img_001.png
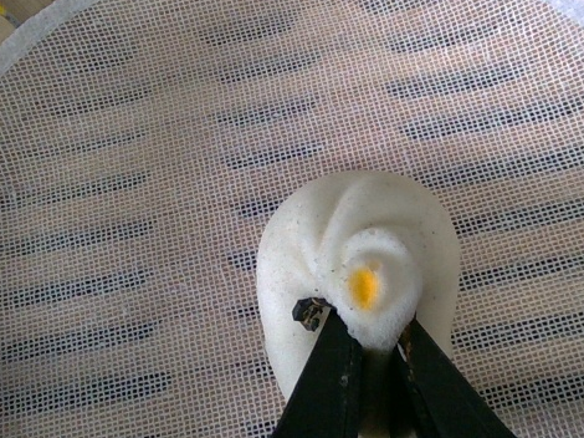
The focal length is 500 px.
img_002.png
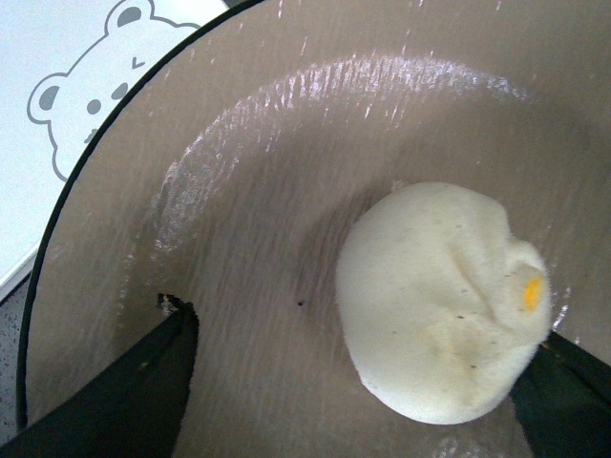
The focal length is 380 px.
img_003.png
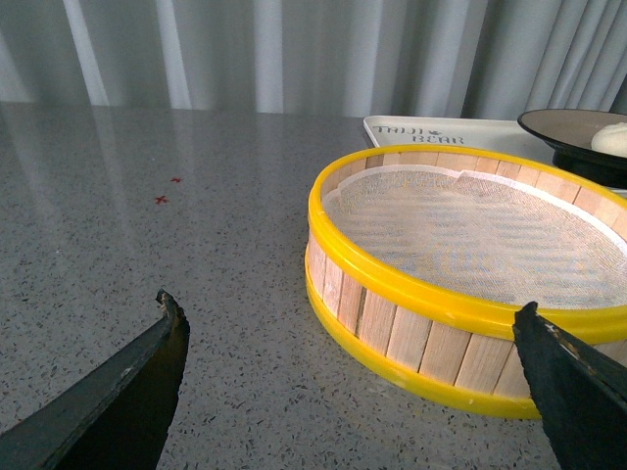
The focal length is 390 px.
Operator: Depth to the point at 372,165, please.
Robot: Somewhere near 0.333 m.
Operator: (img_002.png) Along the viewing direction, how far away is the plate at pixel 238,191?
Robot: The plate at pixel 238,191 sits about 0.148 m away.
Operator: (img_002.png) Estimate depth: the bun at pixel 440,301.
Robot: That's 0.077 m.
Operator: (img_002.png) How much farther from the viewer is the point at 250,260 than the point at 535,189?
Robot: by 0.021 m
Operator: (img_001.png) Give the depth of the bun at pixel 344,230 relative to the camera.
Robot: It's about 0.091 m away.
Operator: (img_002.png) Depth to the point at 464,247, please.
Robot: The camera is 0.079 m from the point at 464,247.
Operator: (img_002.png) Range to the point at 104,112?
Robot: The depth is 0.226 m.
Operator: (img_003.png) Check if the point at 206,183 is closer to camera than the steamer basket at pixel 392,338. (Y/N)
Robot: N
